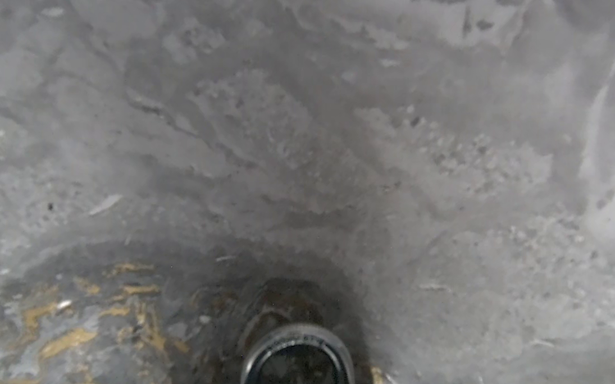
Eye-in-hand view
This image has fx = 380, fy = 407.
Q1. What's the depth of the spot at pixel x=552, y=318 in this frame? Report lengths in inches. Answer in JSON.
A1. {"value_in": 3.8}

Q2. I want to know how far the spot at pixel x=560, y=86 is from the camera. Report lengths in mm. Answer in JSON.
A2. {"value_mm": 88}

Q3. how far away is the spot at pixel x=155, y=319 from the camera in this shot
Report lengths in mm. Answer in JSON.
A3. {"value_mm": 87}

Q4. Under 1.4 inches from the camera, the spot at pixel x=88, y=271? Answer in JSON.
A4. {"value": false}

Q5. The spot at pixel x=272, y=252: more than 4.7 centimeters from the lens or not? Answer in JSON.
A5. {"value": true}

